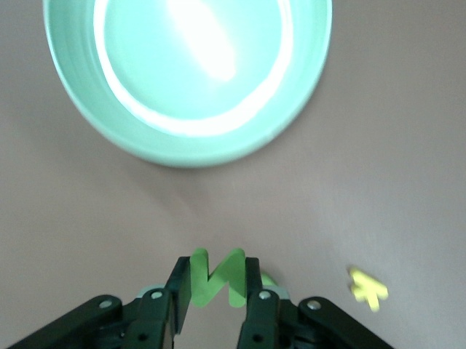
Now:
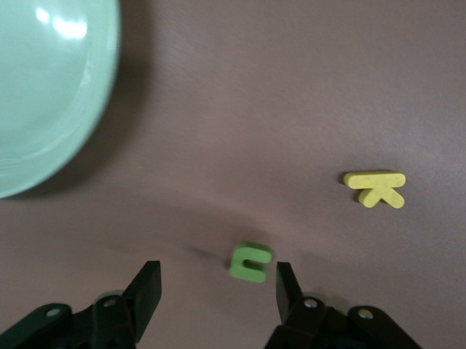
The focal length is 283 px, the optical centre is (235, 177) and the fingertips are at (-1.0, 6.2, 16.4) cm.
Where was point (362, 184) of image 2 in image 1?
[361, 280]
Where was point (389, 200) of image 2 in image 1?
[370, 301]
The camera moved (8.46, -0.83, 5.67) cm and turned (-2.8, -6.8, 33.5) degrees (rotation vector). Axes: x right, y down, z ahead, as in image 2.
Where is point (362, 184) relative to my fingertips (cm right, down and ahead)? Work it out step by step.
In image 1: (361, 280)
Lens distortion: small
With the camera's turn undone = (361, 280) rotated by (2.8, 6.8, -33.5) degrees = (436, 171)
Parallax in x = 436 − 362 = 74 px
Pixels from centre = 436 − 235 = 201 px
Depth = (focal length × move right − pixels from centre × move ahead) / parallax = (283 × 8.46 − 201 × 5.67) / 74 = (2394.18 − 1139.67) / 74 = 1254.51 / 74 = 17.0 cm
Right of the camera = (x − centre x) × depth / focal length = (362 − 235) × 17.0 / 283 = 7.6 cm
Down from the camera = (y − centre y) × depth / focal length = (184 − 177) × 17.0 / 283 = 0.4 cm
Offset = (right, down, depth) − fingertips = (7.6, 0.4, 17.0) − (-1.0, 6.2, 16.4) = (8.6, -5.8, 0.6) cm
Between the fingers? no
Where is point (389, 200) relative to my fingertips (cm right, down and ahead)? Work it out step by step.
In image 1: (370, 301)
Lens distortion: small
With the camera's turn undone = (370, 301) rotated by (2.8, 6.8, -33.5) degrees = (457, 184)
Parallax in x = 457 − 389 = 68 px
Pixels from centre = 457 − 235 = 222 px
Depth = (focal length × move right − pixels from centre × move ahead) / parallax = (283 × 8.46 − 222 × 5.67) / 68 = (2394.18 − 1258.74) / 68 = 1135.44 / 68 = 16.7 cm
Right of the camera = (x − centre x) × depth / focal length = (389 − 235) × 16.7 / 283 = 9.1 cm
Down from the camera = (y − centre y) × depth / focal length = (200 − 177) × 16.7 / 283 = 1.4 cm
Offset = (right, down, depth) − fingertips = (9.1, 1.4, 16.7) − (-1.0, 6.2, 16.4) = (10.1, -4.8, 0.3) cm
Between the fingers? no
